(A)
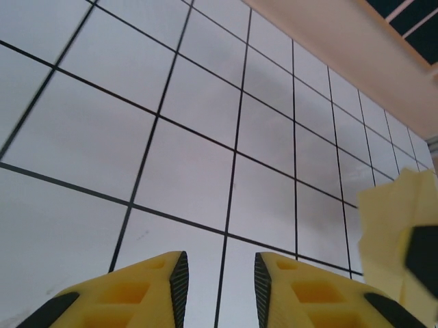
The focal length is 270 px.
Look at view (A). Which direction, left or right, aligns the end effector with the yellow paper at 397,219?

right

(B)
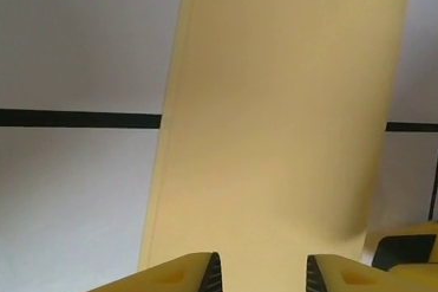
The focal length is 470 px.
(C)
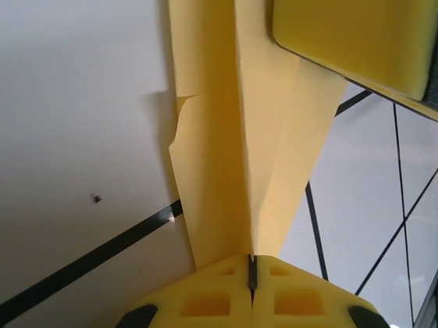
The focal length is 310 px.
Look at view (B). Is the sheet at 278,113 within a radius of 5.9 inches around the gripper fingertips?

yes

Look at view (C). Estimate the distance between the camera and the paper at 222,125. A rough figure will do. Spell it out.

three inches

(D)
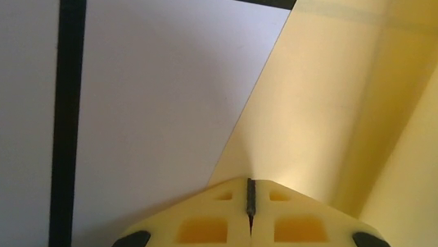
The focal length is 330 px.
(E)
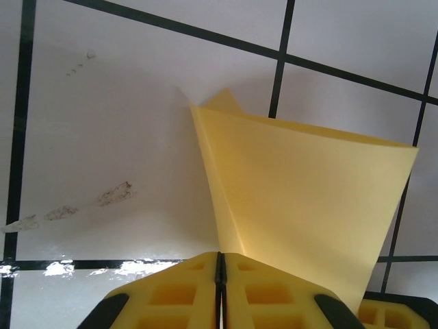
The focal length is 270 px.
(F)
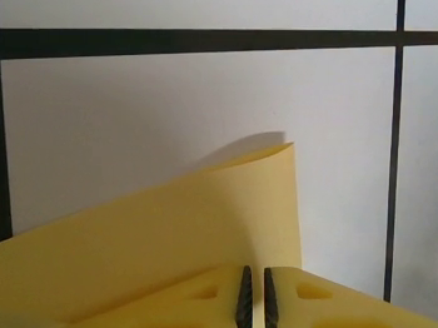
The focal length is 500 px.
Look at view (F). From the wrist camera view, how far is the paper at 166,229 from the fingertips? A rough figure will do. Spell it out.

one inch

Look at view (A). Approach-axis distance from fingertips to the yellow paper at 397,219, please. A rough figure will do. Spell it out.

five inches

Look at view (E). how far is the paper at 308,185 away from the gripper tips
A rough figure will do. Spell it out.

two inches

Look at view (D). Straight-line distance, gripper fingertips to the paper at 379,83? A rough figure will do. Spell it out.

three inches

